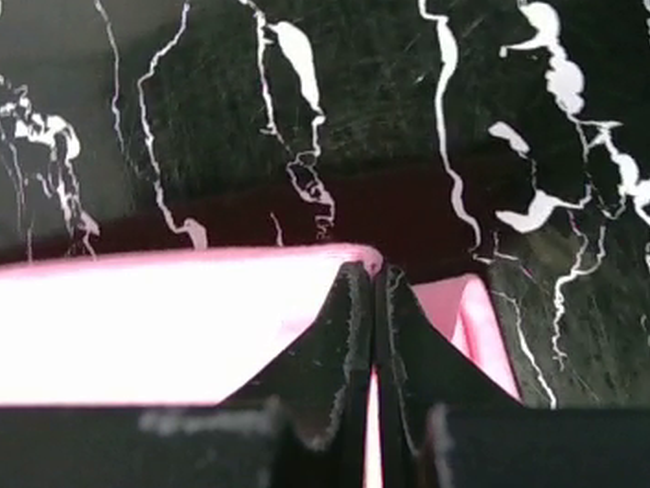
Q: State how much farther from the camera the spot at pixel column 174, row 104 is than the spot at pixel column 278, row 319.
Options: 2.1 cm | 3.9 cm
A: 3.9 cm
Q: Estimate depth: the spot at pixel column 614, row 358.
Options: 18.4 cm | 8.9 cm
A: 18.4 cm
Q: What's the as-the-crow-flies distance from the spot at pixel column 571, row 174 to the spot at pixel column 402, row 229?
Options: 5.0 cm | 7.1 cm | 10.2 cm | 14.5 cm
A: 5.0 cm
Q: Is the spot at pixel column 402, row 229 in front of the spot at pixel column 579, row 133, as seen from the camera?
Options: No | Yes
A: No
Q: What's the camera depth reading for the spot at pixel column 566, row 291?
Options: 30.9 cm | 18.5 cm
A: 18.5 cm
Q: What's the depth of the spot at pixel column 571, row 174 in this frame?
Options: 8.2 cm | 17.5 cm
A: 17.5 cm
